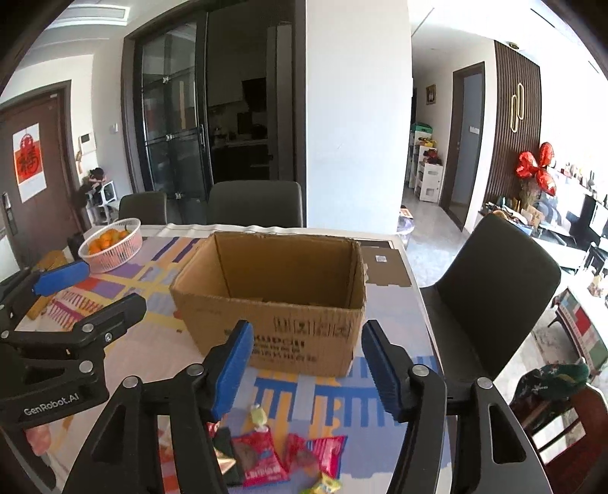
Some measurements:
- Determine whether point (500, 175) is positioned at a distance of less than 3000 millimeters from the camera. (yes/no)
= yes
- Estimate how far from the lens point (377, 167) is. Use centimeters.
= 125.9
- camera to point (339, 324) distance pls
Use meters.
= 0.234
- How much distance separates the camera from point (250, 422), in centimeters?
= 25.1
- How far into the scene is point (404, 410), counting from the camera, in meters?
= 0.061
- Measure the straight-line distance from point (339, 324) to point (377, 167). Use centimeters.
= 125.6
